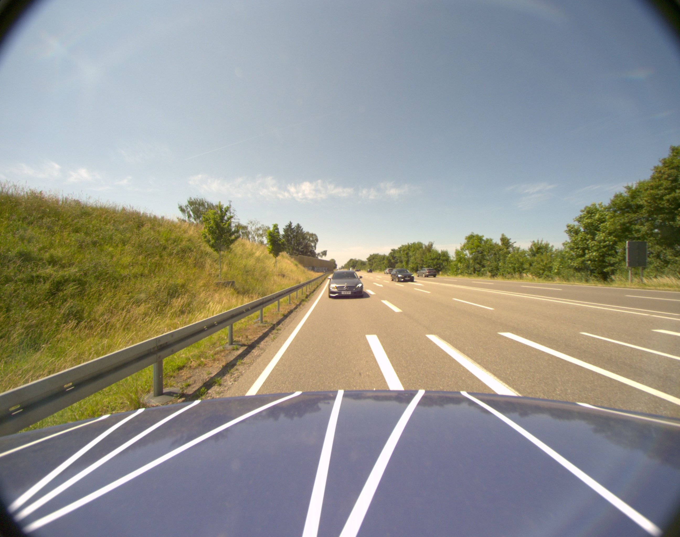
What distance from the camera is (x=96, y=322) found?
8195 mm

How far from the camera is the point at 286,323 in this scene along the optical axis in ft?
25.4

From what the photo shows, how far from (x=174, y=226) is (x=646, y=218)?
3246 cm

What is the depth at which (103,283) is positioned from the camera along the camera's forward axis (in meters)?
9.82

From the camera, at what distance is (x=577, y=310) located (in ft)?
27.3

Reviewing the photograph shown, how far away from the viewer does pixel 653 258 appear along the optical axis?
16.5 m

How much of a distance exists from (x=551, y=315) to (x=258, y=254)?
2295 cm

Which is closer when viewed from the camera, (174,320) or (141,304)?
(174,320)

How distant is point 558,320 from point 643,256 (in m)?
15.3

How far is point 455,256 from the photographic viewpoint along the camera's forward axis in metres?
41.5

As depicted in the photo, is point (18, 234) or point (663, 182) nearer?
point (18, 234)

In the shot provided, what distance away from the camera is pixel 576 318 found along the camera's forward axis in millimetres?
7156

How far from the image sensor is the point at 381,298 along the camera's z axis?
13080 millimetres

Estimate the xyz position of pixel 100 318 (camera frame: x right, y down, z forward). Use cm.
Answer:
(-847, 165, 839)

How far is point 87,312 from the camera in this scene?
27.2ft

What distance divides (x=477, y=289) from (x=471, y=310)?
30.1 ft

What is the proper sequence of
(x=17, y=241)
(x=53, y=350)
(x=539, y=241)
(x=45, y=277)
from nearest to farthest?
(x=53, y=350)
(x=45, y=277)
(x=17, y=241)
(x=539, y=241)

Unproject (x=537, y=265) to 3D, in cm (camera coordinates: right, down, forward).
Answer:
(2206, -61, 2681)

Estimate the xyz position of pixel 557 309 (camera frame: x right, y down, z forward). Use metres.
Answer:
(7.94, 1.40, 8.78)

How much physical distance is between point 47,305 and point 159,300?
3088 millimetres

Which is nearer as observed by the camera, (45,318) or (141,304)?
(45,318)

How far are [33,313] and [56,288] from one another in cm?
146

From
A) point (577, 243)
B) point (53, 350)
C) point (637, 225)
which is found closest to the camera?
point (53, 350)
